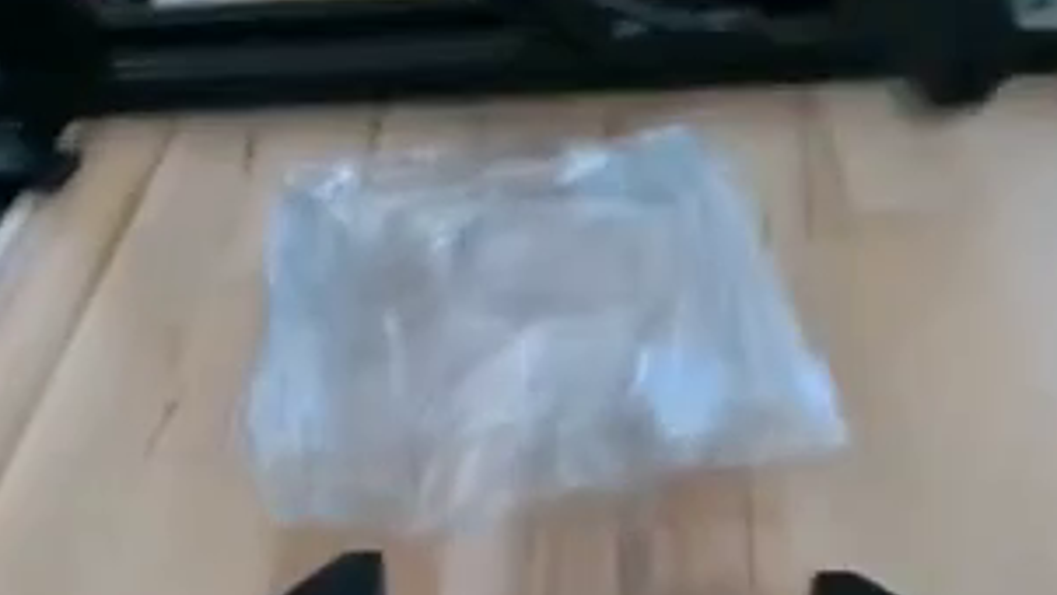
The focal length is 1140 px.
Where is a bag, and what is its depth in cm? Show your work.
Pixel: (533, 323)
Edges: (255, 363), (791, 304)
Size in the image = √((791 − 255)² + (363 − 304)²) = 539 px
Actual size ≈ 16.1 cm
Depth = focal length × actual size / size in the image = 1140 × 16.1 / 539 = 34.1 cm
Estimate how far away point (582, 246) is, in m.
0.370
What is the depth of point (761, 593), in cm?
27.3
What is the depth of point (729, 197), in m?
0.371
